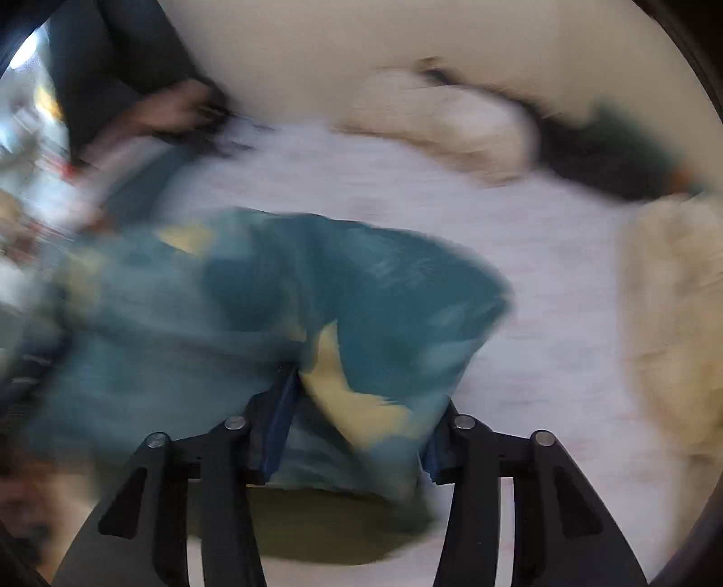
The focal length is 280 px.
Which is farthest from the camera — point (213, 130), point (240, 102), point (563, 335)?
point (240, 102)

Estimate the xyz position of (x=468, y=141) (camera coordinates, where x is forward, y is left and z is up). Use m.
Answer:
(0.514, -0.266, 0.359)

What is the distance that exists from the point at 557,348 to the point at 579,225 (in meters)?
0.336

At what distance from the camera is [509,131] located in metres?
0.486

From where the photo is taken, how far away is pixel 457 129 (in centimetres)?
52.5

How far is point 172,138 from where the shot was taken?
0.595 m

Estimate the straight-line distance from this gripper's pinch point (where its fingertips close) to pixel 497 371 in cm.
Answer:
23.3

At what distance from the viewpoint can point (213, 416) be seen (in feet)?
0.295

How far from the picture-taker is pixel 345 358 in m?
0.085

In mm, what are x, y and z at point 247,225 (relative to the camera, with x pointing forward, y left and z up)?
(101, 40, 29)

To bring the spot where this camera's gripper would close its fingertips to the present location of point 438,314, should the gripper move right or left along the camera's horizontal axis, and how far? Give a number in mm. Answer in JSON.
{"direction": "right", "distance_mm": 28}

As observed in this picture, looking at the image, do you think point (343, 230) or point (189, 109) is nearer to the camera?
point (343, 230)

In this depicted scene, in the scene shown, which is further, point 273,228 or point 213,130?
point 213,130

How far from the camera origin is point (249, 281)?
88mm

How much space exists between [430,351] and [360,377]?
0.024m

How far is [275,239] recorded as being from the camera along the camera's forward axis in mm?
96

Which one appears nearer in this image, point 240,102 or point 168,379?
point 168,379

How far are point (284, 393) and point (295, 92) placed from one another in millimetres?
1097

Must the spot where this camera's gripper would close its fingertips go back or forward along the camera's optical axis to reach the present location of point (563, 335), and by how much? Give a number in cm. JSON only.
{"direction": "forward", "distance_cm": 16.8}

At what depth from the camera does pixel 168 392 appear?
0.088 meters

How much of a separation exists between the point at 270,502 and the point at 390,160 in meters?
0.664

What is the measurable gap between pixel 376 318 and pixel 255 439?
52 mm

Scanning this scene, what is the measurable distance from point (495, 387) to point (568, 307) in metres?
0.190

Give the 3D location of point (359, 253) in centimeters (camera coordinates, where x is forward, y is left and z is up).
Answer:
(9.6, -0.3, 1.6)

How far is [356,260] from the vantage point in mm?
94

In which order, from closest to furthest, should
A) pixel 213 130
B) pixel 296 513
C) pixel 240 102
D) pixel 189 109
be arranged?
1. pixel 296 513
2. pixel 189 109
3. pixel 213 130
4. pixel 240 102

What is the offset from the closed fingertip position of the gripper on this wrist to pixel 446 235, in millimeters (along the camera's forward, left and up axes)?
(296, -154, 142)
